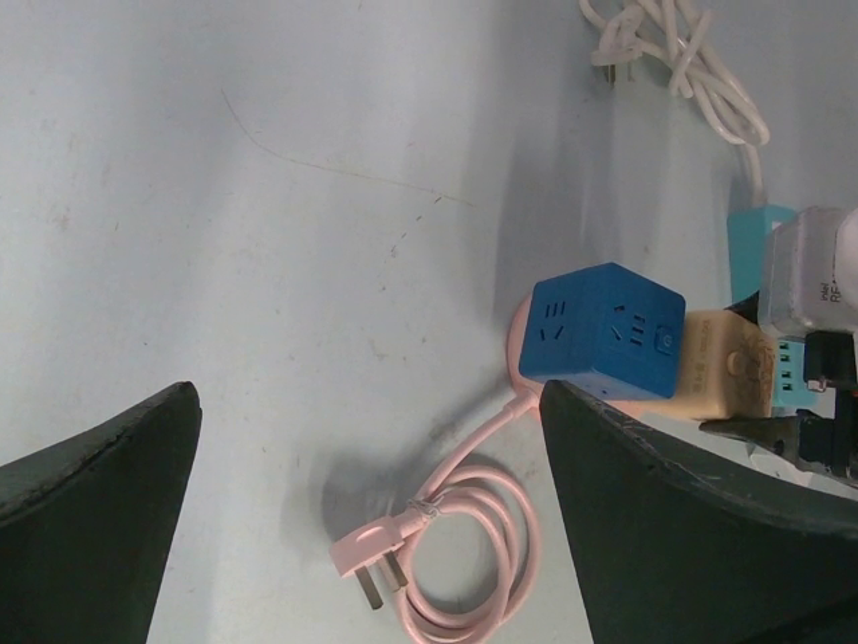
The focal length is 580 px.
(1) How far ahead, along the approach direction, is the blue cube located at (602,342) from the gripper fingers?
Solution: 9.0 cm
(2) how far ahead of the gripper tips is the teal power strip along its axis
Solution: 26.8 cm
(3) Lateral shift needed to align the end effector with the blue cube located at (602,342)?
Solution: right 11.2 cm
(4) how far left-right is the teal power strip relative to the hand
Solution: right 30.1 cm
